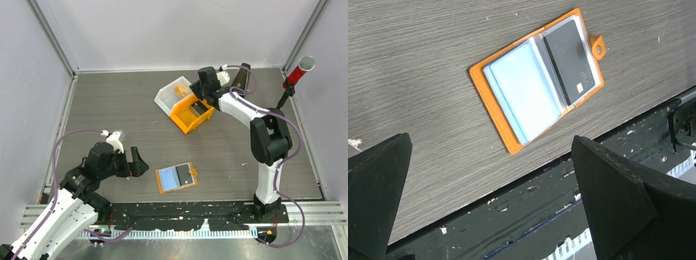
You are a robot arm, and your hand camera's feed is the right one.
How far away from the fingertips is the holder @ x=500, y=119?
5.5in
